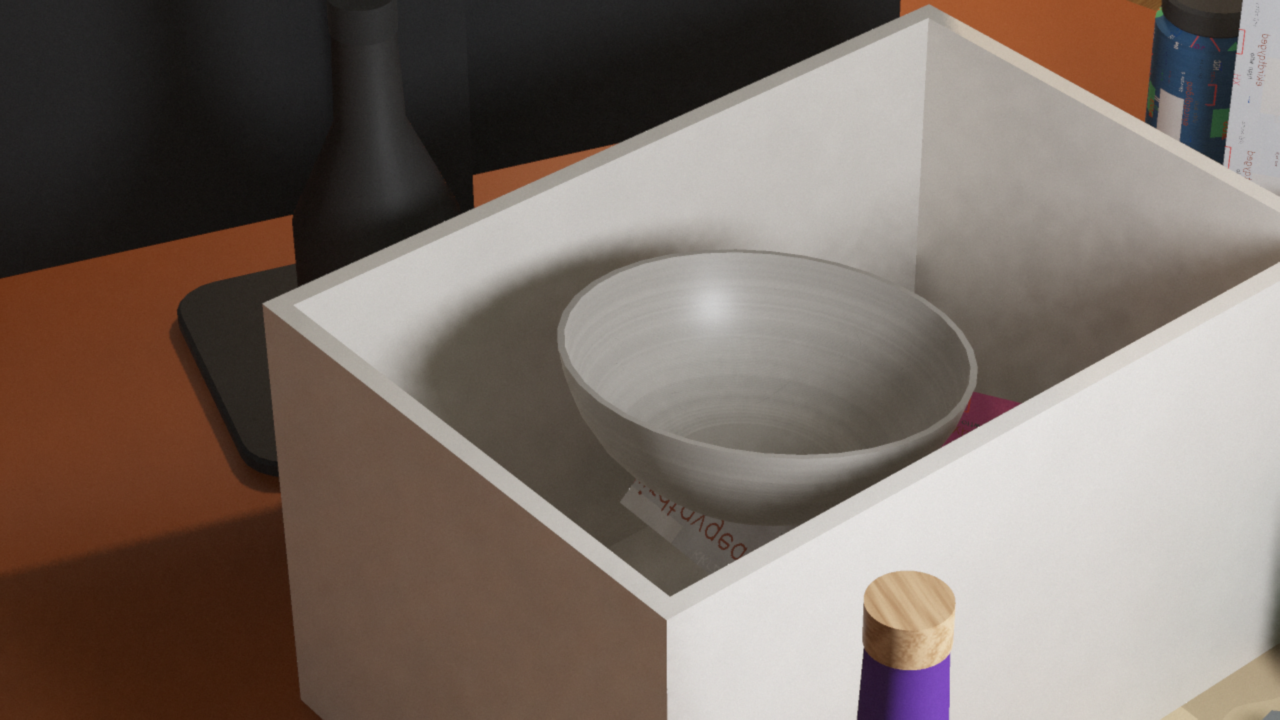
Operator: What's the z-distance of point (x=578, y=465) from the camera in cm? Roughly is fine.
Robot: Approx. 148cm
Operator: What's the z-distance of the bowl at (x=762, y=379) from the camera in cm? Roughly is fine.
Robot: Approx. 138cm
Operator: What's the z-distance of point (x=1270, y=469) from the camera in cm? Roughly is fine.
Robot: Approx. 138cm
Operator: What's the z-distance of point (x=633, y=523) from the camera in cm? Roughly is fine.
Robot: Approx. 152cm
